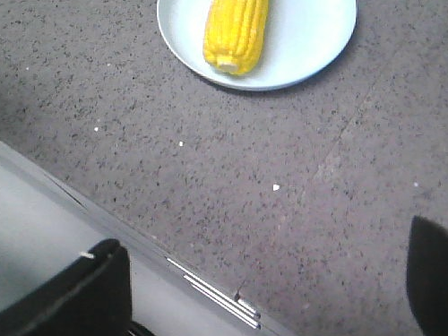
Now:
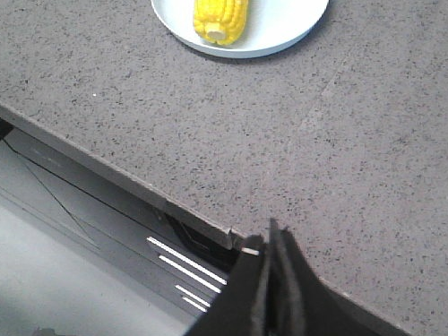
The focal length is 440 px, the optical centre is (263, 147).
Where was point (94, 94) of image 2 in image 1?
[96, 128]
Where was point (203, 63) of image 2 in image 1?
[214, 93]
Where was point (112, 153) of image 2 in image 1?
[114, 199]
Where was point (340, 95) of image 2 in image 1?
[362, 138]
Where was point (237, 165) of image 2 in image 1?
[247, 217]
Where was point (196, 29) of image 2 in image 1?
[207, 58]
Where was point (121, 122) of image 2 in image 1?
[124, 162]
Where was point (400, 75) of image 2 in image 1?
[429, 116]
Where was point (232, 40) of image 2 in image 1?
[246, 71]
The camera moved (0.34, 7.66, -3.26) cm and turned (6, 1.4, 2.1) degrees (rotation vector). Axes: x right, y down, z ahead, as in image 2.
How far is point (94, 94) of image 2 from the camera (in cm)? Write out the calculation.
Same point in image 1: (96, 128)
Lens distortion: small
Corrected for the turn = (96, 128) rotated by (-6, -1.4, -2.1) degrees = (84, 181)
Disparity in y = 181 − 94 = 87 px
Pixels from centre = 181 − 147 = 34 px
Depth = (focal length × move down − pixels from centre × move ahead) ÷ disparity = (440 × 7.66 − 34 × (-3.26)) ÷ 87 = (3370.4 − (-110.84)) ÷ 87 = 3481.24 ÷ 87 = 40.0 cm
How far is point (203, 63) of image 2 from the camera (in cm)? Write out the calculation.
Same point in image 1: (214, 93)
Lens distortion: small
Corrected for the turn = (214, 93) rotated by (-6, -1.4, -2.1) degrees = (202, 141)
Disparity in y = 141 − 63 = 78 px
Pixels from centre = 141 − 147 = -6 px
Depth = (focal length × move down − pixels from centre × move ahead) ÷ disparity = (440 × 7.66 − (-6) × (-3.26)) ÷ 78 = (3370.4 − 19.56) ÷ 78 = 3350.84 ÷ 78 = 43.0 cm
